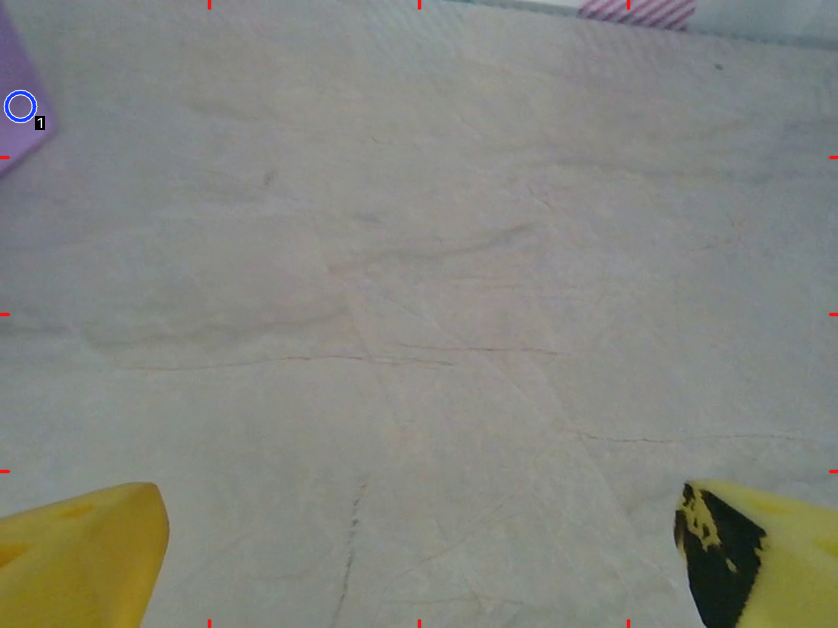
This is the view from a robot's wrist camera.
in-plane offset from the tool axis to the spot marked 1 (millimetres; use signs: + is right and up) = [-181, +55]
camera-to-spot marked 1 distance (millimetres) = 232
